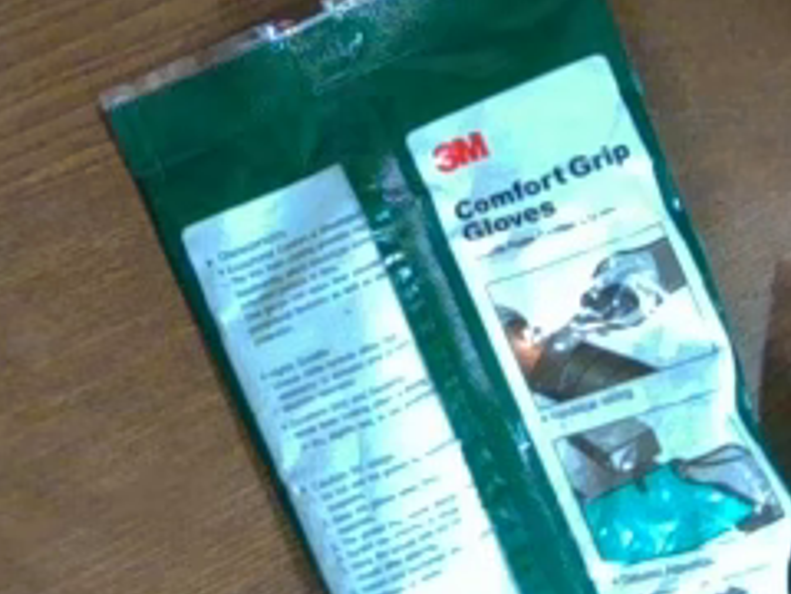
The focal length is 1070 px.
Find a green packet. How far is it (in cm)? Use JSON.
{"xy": [397, 166], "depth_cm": 30.3}
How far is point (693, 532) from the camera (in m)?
0.298
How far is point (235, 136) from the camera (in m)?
0.307
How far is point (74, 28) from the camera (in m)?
0.314
